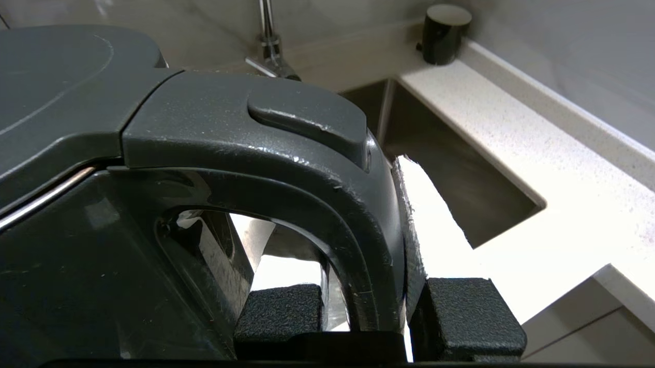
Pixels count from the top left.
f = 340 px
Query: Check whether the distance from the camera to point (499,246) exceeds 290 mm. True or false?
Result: true
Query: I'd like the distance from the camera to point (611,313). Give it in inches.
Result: Looks like 17.9 in.
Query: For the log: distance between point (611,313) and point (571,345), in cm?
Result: That's roughly 13.2 cm.
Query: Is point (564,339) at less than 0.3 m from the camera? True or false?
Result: false
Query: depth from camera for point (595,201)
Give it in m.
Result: Its depth is about 0.500 m.
